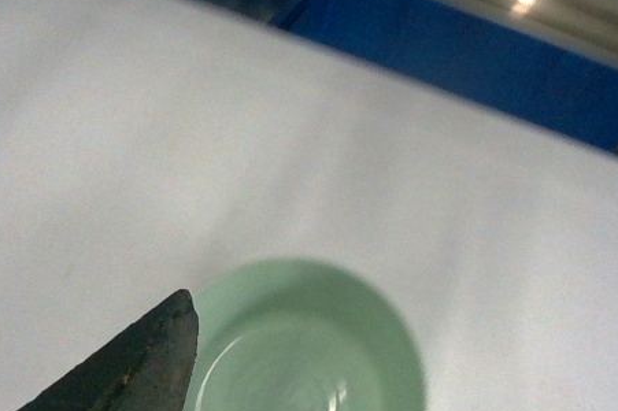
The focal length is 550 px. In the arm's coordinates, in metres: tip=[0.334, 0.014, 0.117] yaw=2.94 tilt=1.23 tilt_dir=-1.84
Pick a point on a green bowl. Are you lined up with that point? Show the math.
Green bowl: pixel (304, 389)
Spot straight below the gripper: below the image
Gap right in the image ~ -0.010 m
Gap up in the image ~ 0.054 m
Image right, in the arm's axes = (cos(yaw), sin(yaw)) = (cos(2.94), sin(2.94)) = (-0.980, 0.200)
Image up, in the arm's axes = (-sin(yaw), cos(yaw)) = (-0.200, -0.980)
Move = gap right * image right + gap up * image up = -0.010 * (-0.980, 0.200) + 0.054 * (-0.200, -0.980) = (-0.001, -0.055) m
New position = tip + move = (0.334, 0.014) + (-0.001, -0.055) = (0.333, -0.041) m
Length of the move = sqrt((-0.001)**2 + (-0.055)**2) = 0.055 m
Lined up (within 0.02 m)? 0.055 >= 0.02, so no
